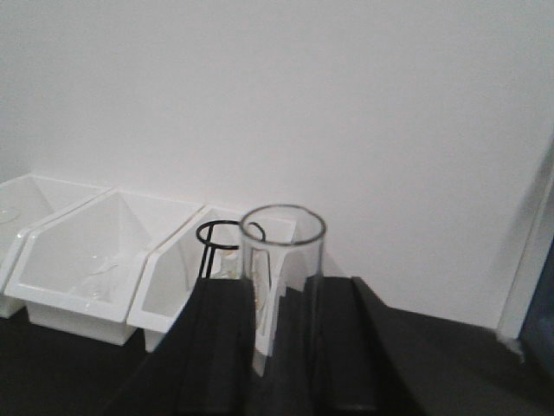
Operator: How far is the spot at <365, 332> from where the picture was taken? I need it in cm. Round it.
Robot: 9 cm
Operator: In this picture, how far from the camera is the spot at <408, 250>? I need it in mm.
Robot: 633 mm
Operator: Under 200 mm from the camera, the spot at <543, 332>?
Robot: no
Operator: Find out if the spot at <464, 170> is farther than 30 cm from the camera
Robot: yes
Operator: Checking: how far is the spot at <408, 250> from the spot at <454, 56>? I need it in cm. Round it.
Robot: 27 cm
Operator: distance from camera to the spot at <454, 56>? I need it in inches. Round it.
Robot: 22 in
